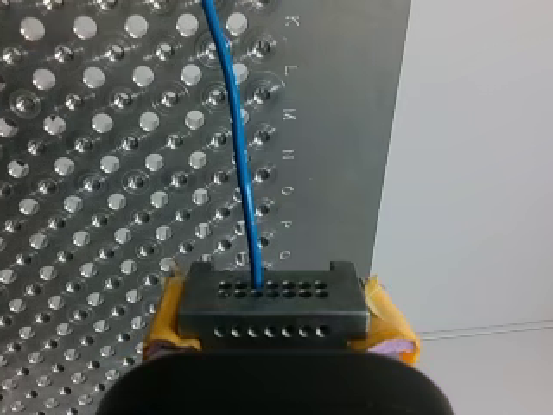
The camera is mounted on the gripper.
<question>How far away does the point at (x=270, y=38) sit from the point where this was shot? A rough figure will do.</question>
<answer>22 cm</answer>
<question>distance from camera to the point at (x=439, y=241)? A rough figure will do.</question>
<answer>113 cm</answer>
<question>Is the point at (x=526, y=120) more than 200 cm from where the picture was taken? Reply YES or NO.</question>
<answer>NO</answer>
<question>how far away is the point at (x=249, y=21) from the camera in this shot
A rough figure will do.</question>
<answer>21 cm</answer>
